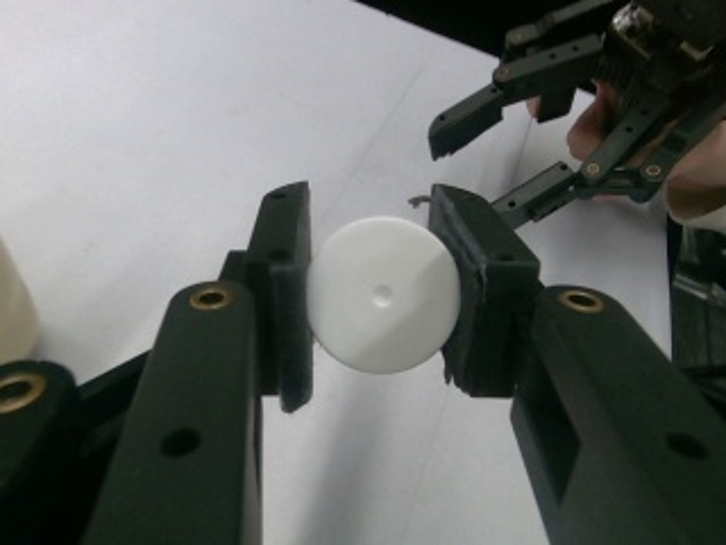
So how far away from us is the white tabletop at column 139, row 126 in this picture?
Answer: approx. 28.0 centimeters
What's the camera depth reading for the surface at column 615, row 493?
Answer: approx. 5.6 centimeters
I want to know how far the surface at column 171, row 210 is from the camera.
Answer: approx. 24.9 centimeters
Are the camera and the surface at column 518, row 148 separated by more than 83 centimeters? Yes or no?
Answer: no
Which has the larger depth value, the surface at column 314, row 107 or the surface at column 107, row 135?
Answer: the surface at column 314, row 107
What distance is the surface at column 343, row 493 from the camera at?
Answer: approx. 18.9 centimeters
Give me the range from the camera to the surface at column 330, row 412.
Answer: approx. 20.7 centimeters
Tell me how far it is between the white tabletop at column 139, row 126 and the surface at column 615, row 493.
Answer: approx. 29.5 centimeters
